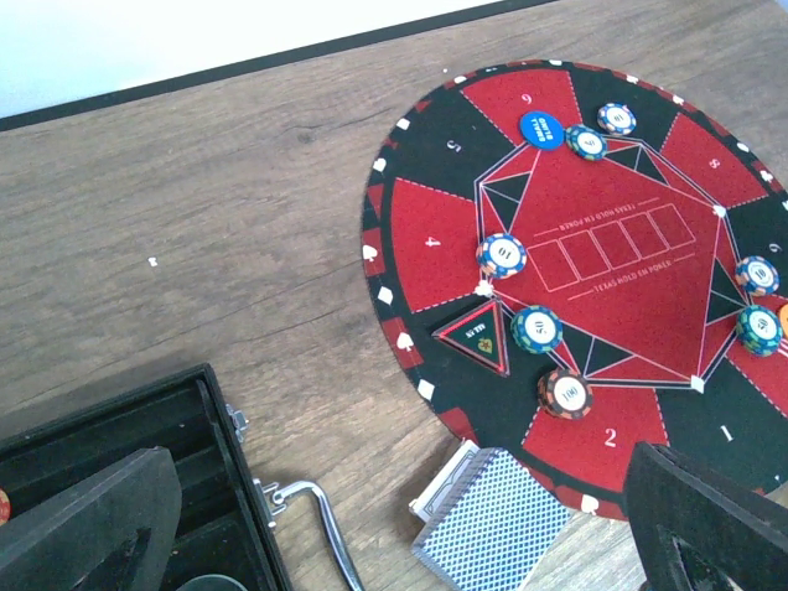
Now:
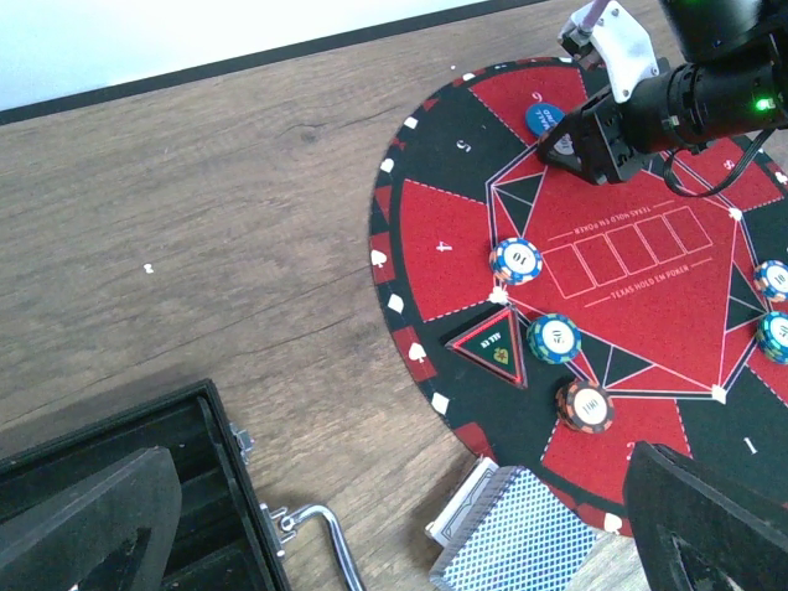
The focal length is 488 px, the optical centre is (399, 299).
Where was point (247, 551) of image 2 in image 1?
[241, 523]
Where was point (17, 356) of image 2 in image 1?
[31, 341]
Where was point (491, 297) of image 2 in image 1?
[477, 290]
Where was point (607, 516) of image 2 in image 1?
[584, 497]
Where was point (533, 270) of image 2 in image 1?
[517, 264]
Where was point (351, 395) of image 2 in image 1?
[341, 381]
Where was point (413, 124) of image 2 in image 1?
[405, 125]
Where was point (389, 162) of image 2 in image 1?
[382, 162]
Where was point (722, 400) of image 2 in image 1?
[701, 390]
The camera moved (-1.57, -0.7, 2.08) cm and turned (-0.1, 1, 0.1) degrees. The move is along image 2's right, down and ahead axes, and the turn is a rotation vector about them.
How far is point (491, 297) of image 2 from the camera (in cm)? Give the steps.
In image 1: (477, 290)
Lens distortion: small
Corrected for the turn = (477, 290) rotated by (0.1, -1, -0.1) degrees = (468, 289)
Shift in x = 468 − 491 = -23 px
Pixels from centre = 468 − 399 = 69 px
Depth = (focal length × move right − pixels from centre × move ahead) / shift = (488 × (-1.57) − 69 × 2.08) / (-23) = (-766.16 − 143.52) / (-23) = -909.68 / (-23) = 39.6 cm
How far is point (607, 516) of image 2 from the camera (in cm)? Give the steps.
In image 1: (584, 497)
Lens distortion: small
Corrected for the turn = (584, 497) rotated by (0.1, -1, -0.1) degrees = (575, 494)
Shift in x = 575 − 607 = -32 px
Pixels from centre = 575 − 399 = 176 px
Depth = (focal length × move right − pixels from centre × move ahead) / shift = (488 × (-1.57) − 176 × 2.08) / (-32) = (-766.16 − 366.08) / (-32) = -1132.24 / (-32) = 35.4 cm
